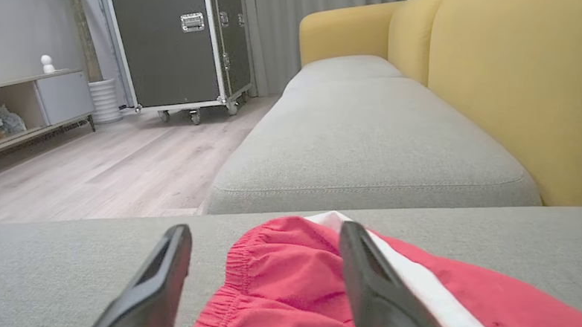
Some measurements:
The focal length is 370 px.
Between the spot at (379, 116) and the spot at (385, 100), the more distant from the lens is the spot at (385, 100).
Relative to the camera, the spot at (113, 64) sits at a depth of 3.67 meters.
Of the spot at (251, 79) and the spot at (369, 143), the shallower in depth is the spot at (369, 143).
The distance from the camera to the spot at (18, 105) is 2.41 meters.
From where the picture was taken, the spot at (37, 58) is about 2.80 meters away.
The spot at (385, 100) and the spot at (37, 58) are 2.91 meters apart.
